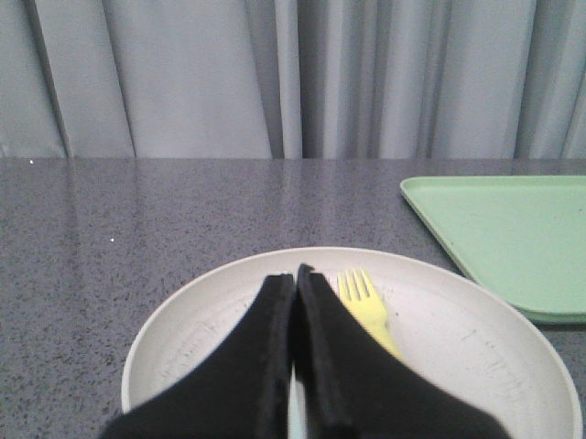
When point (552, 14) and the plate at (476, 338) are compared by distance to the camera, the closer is the plate at (476, 338).
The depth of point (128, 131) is 0.635 meters.
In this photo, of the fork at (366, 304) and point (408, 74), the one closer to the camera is the fork at (366, 304).
